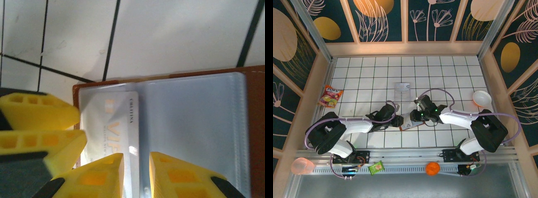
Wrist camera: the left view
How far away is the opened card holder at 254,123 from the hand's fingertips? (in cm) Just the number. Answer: 7.2
